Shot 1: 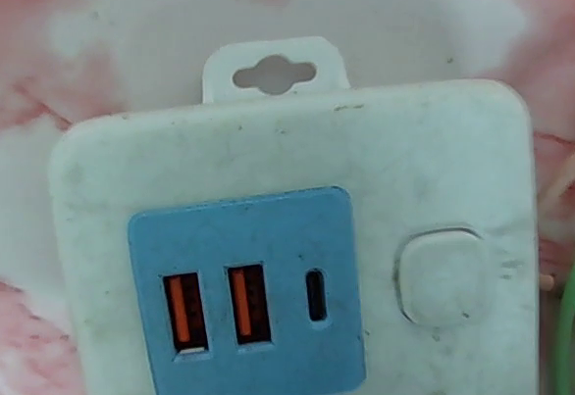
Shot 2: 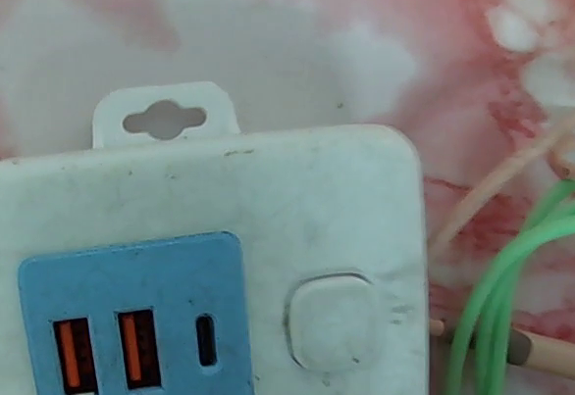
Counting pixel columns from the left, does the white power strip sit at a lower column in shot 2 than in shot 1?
yes

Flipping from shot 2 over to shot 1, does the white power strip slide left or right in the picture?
right

